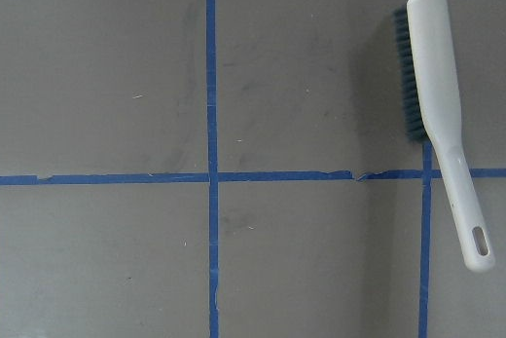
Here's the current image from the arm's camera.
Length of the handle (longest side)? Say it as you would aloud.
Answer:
Twelve centimetres
